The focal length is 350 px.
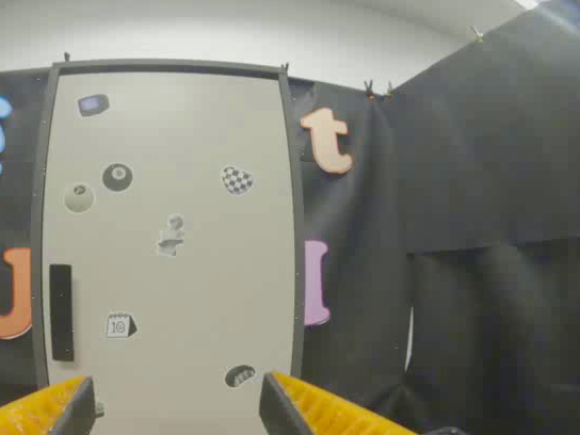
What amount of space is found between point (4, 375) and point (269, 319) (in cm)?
94.9

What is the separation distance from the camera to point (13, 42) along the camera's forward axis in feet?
4.023

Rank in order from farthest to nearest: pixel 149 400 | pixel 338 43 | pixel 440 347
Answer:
pixel 338 43 → pixel 440 347 → pixel 149 400

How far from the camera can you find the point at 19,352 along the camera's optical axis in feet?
2.453

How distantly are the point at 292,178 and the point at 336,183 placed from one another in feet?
2.837

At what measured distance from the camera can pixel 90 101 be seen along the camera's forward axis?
438mm

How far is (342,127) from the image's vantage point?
1.422 m

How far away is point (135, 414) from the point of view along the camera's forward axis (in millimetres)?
383

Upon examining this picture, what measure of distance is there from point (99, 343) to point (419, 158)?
120.1 centimetres

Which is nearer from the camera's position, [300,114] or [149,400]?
[149,400]

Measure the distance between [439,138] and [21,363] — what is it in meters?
1.620

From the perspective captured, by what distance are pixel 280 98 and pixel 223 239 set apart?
28.5 centimetres

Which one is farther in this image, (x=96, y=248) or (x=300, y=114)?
(x=300, y=114)

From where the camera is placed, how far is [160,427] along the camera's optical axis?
0.392 m

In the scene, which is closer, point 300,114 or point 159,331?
point 159,331

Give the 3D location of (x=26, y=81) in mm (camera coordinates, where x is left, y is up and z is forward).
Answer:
(903, 632, 934)

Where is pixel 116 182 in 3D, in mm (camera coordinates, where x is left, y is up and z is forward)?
(231, 59, 432)

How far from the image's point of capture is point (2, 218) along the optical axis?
82.0cm

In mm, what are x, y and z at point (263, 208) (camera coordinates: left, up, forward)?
(37, 15, 502)

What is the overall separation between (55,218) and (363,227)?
1146 mm

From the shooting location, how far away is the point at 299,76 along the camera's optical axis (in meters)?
1.546

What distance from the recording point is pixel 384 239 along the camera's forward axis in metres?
1.341

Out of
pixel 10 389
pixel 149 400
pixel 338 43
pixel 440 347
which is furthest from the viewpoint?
pixel 338 43
